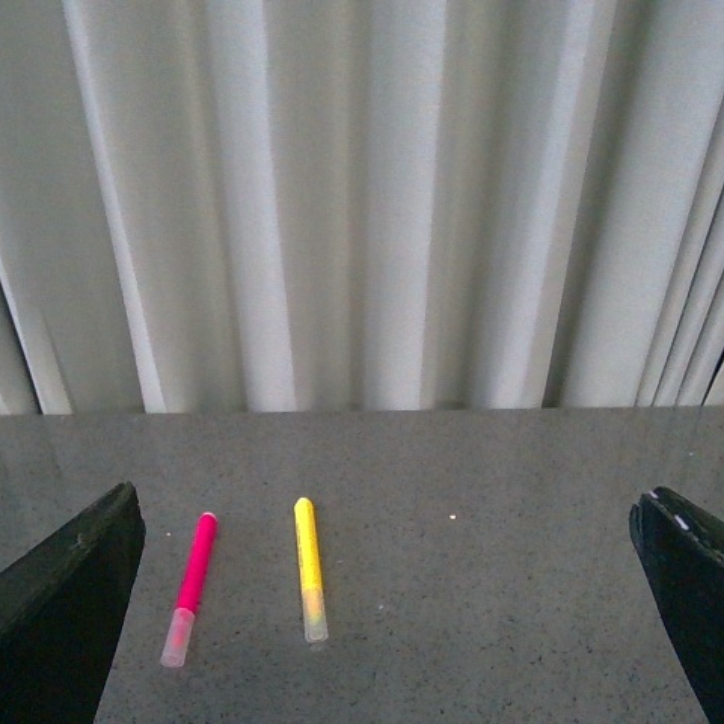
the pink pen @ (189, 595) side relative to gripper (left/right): Left
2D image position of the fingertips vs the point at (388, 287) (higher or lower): Lower
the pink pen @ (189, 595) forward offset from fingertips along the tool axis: 9 in
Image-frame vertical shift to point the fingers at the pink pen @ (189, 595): Down
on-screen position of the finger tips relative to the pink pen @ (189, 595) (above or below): Above
